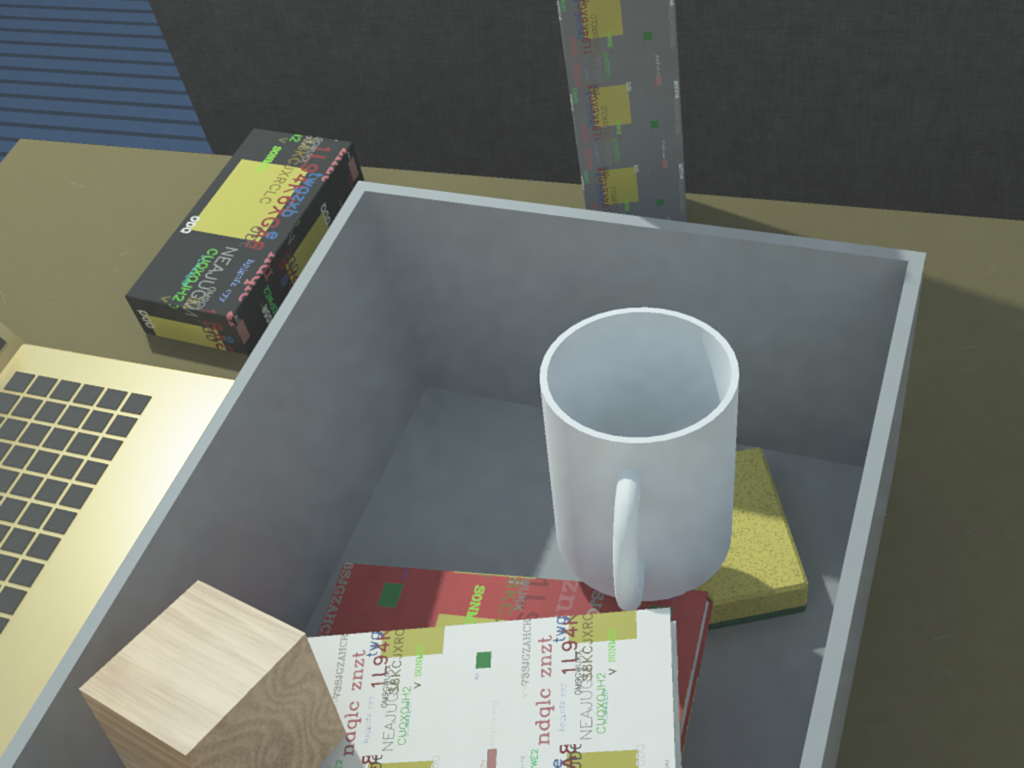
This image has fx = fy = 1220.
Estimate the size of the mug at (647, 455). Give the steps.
Physical size ~ 13.6 cm
Endpoints: (631, 308), (663, 598)
Size in the image = sqrt((663 - 631)**2 + (598 - 308)**2) = 292 px
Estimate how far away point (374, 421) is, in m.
0.727
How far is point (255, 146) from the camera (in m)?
0.927
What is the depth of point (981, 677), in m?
0.615
